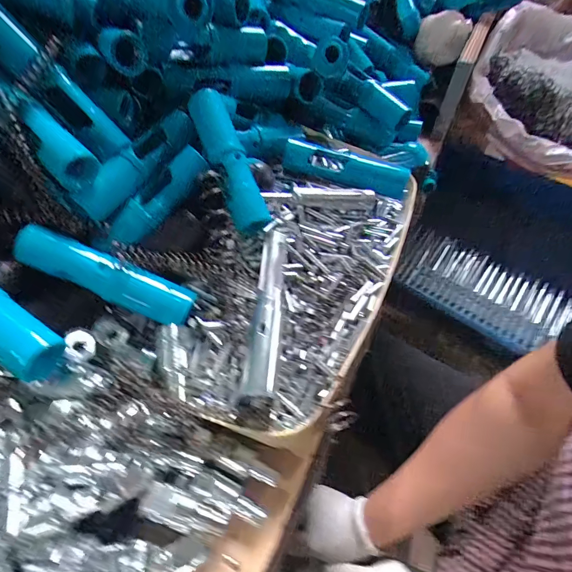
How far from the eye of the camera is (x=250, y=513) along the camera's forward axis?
238mm

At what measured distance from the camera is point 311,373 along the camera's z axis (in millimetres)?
259

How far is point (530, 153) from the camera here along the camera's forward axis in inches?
25.70

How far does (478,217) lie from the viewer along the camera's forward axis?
71.9 cm

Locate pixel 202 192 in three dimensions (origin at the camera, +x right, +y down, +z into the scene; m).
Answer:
(-0.066, -0.074, 0.283)

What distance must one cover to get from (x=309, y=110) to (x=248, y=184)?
17.2cm

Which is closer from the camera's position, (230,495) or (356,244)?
(230,495)

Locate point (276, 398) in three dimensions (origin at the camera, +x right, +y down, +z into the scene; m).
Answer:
(-0.006, 0.077, 0.248)

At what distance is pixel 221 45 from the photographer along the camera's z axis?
0.347 m

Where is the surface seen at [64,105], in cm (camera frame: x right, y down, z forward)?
(-16.8, -13.7, 27.3)

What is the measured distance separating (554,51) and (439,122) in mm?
599

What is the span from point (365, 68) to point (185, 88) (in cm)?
25.4

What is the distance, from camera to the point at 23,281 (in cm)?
25.2

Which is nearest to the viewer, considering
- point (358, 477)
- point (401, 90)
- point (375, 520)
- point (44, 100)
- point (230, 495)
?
point (230, 495)

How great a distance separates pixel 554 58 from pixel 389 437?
3.530ft

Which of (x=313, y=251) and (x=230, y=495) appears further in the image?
(x=313, y=251)

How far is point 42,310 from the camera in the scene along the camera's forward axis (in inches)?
10.16

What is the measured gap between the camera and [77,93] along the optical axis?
281 millimetres

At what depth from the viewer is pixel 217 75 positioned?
1.160 feet

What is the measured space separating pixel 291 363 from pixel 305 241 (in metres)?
0.109

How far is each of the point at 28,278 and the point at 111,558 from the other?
189mm

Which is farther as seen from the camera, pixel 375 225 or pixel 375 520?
pixel 375 520

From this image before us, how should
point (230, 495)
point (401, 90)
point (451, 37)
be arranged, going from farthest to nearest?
point (451, 37)
point (401, 90)
point (230, 495)
